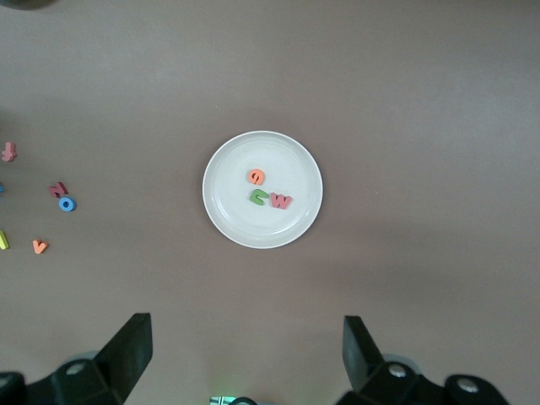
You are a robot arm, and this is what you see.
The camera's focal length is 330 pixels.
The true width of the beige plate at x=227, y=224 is 200 mm.
